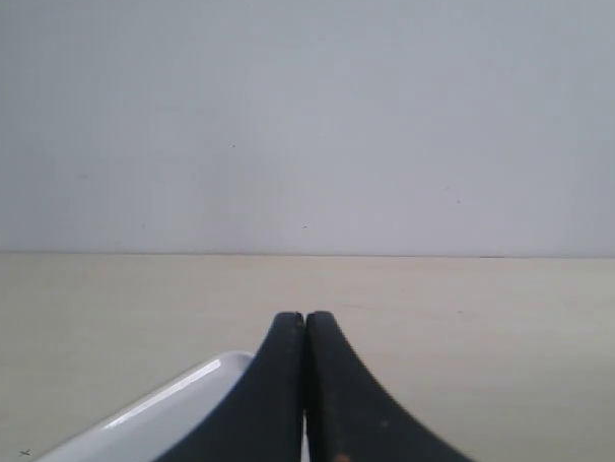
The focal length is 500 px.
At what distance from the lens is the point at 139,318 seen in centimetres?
58.8

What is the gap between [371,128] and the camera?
2.099 ft

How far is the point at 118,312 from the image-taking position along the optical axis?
1.977 feet

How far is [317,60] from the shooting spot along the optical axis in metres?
0.611

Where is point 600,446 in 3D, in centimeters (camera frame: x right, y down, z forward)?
(22.3, 16.4, 39.3)

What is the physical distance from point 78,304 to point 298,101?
37.5cm

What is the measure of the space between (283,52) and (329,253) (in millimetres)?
284

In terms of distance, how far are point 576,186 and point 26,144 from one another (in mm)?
746

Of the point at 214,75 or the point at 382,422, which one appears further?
the point at 214,75

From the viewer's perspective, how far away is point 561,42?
1.875 ft

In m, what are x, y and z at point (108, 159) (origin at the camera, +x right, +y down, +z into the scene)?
(-0.282, -0.101, 0.704)

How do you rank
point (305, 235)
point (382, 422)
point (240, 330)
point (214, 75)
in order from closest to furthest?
point (382, 422)
point (240, 330)
point (214, 75)
point (305, 235)

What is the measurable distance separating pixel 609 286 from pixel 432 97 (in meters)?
0.308

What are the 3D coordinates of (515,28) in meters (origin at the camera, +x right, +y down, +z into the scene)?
(0.237, -0.231, 0.571)

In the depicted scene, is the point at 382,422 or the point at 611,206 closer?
the point at 382,422

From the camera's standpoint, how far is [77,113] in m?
0.679

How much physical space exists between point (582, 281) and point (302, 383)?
62.6cm

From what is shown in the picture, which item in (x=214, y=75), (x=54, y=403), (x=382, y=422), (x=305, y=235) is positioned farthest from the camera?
(x=305, y=235)

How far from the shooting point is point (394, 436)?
0.070 m

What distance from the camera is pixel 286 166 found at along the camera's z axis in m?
0.676

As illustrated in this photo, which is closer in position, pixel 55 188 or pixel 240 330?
pixel 240 330

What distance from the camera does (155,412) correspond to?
43.6 centimetres

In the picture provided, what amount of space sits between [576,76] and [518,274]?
0.813 ft
